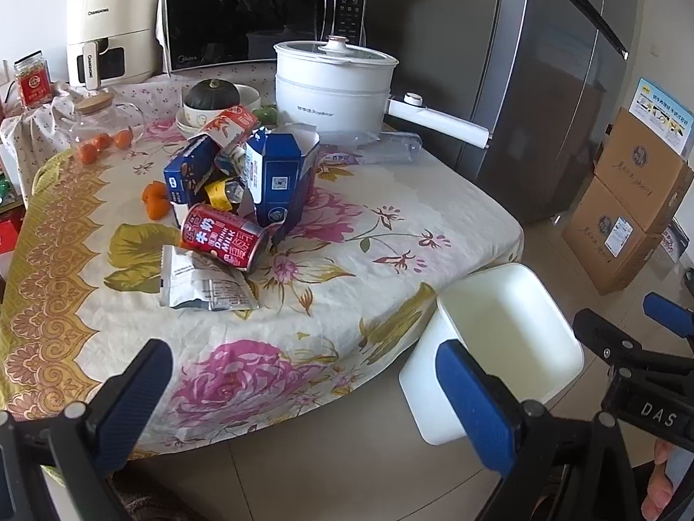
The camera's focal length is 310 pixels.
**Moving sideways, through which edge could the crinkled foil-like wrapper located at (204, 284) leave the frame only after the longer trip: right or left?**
Right

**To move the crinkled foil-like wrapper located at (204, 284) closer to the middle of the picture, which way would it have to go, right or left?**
Right

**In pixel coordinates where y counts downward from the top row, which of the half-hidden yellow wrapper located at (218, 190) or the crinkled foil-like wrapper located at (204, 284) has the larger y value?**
The crinkled foil-like wrapper

